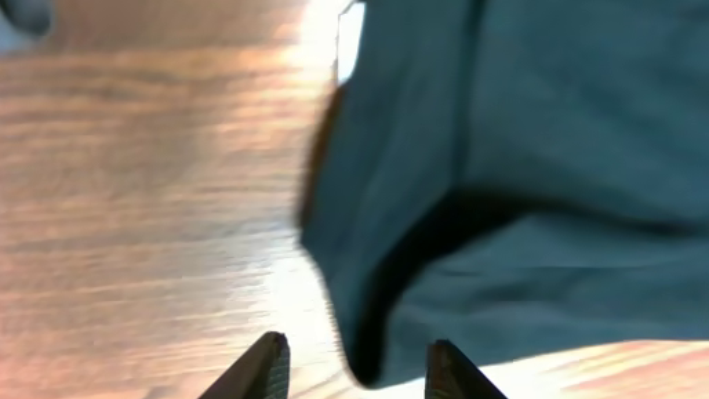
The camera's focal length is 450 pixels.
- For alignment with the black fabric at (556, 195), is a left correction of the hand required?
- No
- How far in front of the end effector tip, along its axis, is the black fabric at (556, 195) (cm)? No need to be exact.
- 11 centimetres from the fingertips.
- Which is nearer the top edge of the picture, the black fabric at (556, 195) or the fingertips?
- The black fabric at (556, 195) is nearer the top of the picture than the fingertips.
